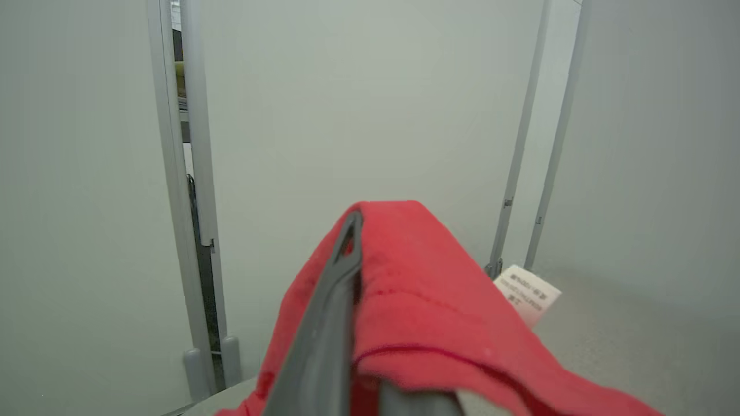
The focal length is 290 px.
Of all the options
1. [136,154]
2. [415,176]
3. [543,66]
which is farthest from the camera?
[543,66]

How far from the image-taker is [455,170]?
0.91 metres

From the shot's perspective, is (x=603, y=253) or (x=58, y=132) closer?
(x=58, y=132)

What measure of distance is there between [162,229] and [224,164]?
0.17 metres

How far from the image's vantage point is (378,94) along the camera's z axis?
68.0 cm

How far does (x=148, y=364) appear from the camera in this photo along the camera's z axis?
1.941 feet

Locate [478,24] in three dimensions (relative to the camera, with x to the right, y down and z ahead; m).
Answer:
(0.307, -0.501, 0.769)

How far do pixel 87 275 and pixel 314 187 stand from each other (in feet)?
1.50

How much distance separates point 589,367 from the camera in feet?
1.61

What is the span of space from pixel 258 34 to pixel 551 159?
0.95 metres

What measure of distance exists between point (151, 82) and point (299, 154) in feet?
0.94

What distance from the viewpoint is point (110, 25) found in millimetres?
408

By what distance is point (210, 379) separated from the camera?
68.6cm

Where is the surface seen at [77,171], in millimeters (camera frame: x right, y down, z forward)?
(-475, -55, 440)

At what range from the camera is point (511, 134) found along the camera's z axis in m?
1.01

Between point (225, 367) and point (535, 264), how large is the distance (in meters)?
1.08

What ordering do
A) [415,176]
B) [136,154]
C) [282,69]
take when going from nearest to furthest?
[136,154], [282,69], [415,176]

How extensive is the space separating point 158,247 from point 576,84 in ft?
3.91

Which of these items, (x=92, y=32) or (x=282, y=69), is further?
(x=282, y=69)

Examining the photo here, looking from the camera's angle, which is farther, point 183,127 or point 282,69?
point 282,69

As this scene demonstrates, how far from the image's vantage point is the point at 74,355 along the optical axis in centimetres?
50.7

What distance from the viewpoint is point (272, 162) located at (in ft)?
1.98

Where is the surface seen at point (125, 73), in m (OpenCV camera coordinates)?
(-0.391, -0.212, 0.438)
